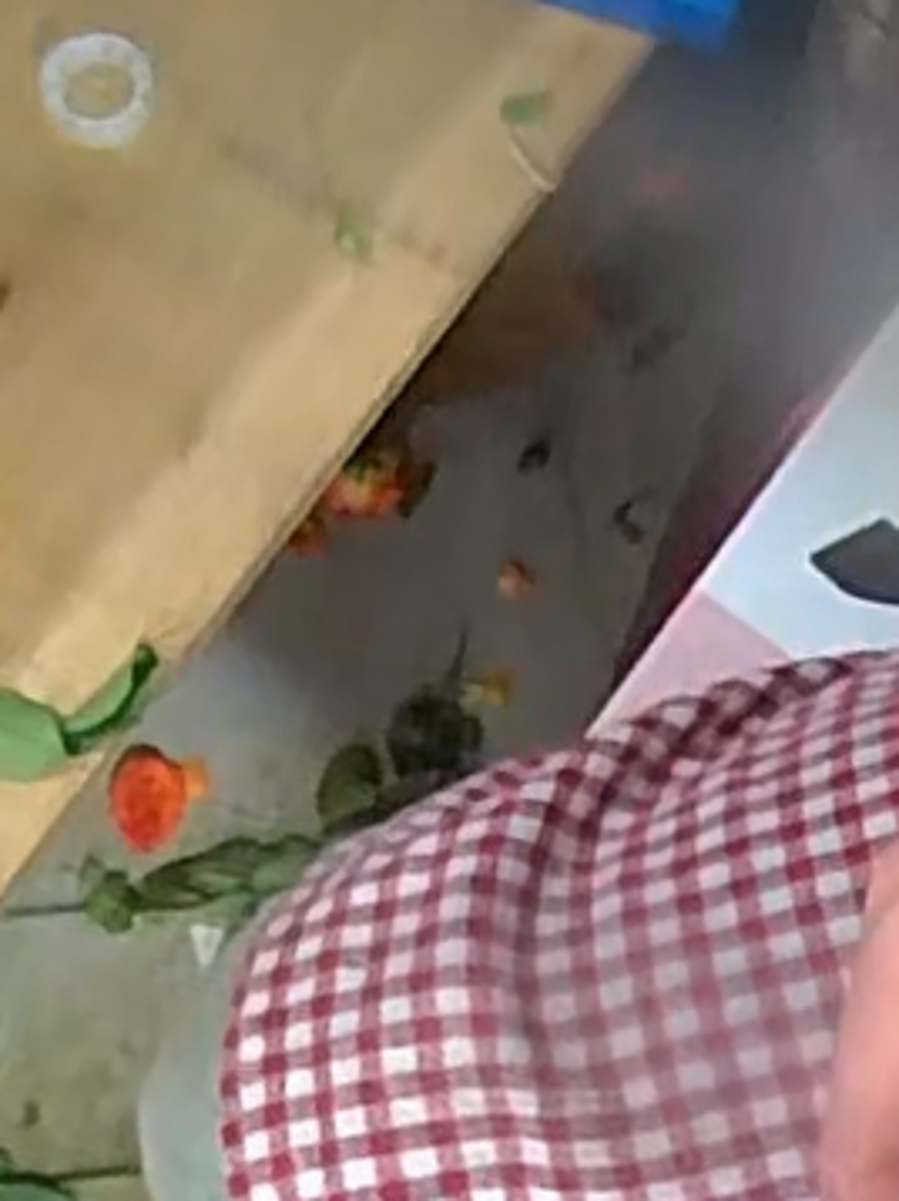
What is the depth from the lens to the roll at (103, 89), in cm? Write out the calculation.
Edges: (95, 30), (95, 149)
Physical size parallel to the image plane ≈ 4.1 cm
Size in the image = 149 - 30 = 119 px
Focal length ≈ 1890 px
Depth = focal length · physical size / size in the image = 1890 · 4.1 / 119 = 65.1 cm
